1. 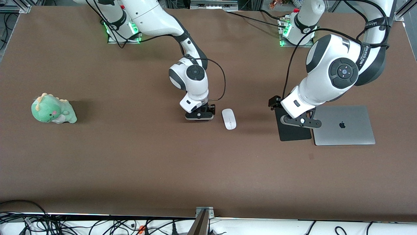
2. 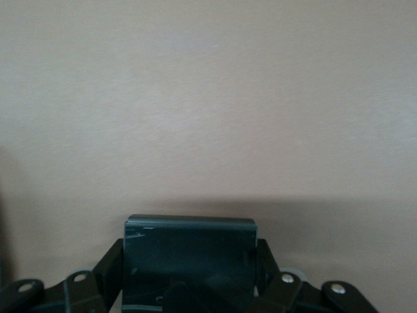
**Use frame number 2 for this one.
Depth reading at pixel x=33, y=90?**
Approx. 6.3 inches.

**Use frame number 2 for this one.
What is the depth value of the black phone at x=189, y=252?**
Approx. 5.2 inches.

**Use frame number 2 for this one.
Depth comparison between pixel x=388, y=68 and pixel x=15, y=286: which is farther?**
Pixel x=388, y=68.

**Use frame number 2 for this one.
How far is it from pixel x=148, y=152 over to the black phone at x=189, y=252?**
Approx. 2.6 inches.

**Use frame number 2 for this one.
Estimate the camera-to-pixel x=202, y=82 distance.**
Approx. 6.3 inches.

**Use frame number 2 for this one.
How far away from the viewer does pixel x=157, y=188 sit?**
Approx. 6.2 inches.

